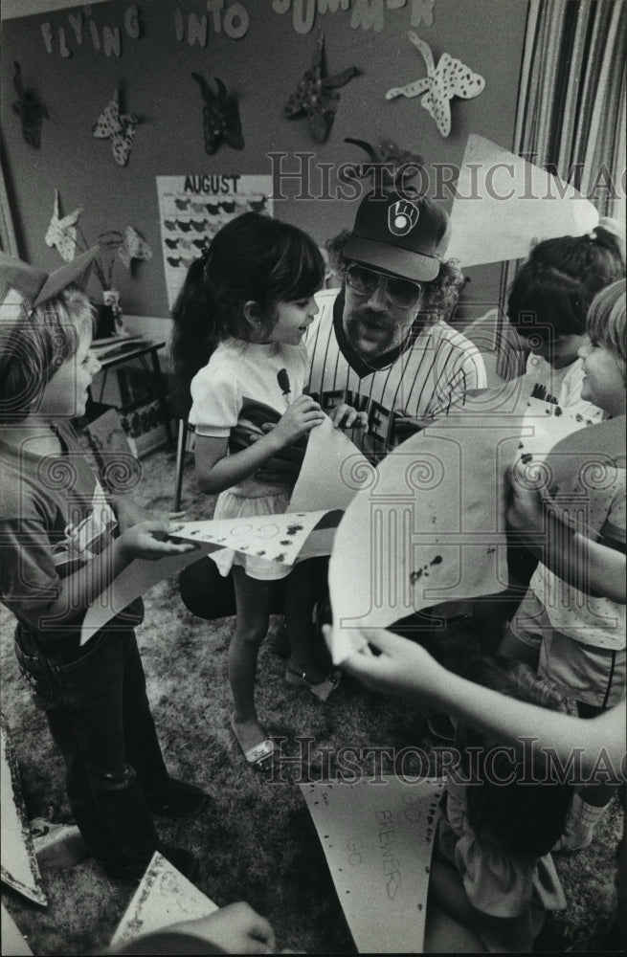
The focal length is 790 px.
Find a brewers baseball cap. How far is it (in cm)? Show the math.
Pixel: (399, 235)
Edges: (353, 227), (447, 243)
Apparent span = sqrt((447 - 353)**2 + (243 - 227)**2) = 95 px
True span ~ 19.7 cm
Distance = focal length * true span / apparent span = 790 * 19.7 / 95 = 163.8 cm
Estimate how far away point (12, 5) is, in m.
1.809
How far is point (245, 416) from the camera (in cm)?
166.0
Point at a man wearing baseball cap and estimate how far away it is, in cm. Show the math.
Pixel: (392, 322)
Edges: (379, 458), (398, 194)
Apparent span = sqrt((398 - 379)**2 + (458 - 194)**2) = 265 px
True span ~ 55.6 cm
Distance = focal length * true span / apparent span = 790 * 55.6 / 265 = 165.8 cm
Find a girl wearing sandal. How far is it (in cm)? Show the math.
Pixel: (249, 385)
Edges: (245, 216), (268, 764)
Apparent span = sqrt((268 - 245)**2 + (764 - 216)**2) = 548 px
True span ~ 115.3 cm
Distance = focal length * true span / apparent span = 790 * 115.3 / 548 = 166.2 cm
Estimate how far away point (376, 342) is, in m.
1.676
